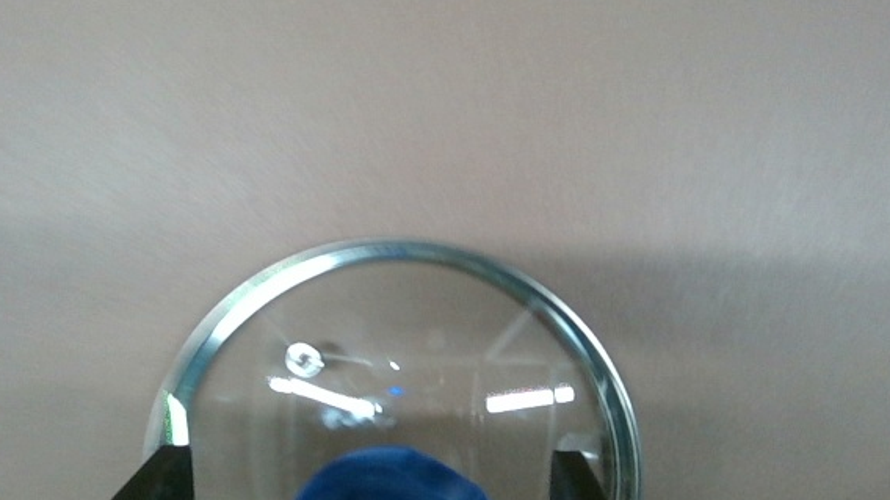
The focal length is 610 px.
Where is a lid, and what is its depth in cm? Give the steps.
Location: (354, 350)
Edges: (149, 432), (636, 432)
Size in the image = 636 − 149 = 487 px
True size ≈ 17.5 cm
Distance from the camera = focal length × true size / size in the image = 610 × 17.5 / 487 = 21.9 cm
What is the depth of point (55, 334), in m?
0.21
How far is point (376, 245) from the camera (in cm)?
21.5
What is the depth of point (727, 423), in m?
0.22
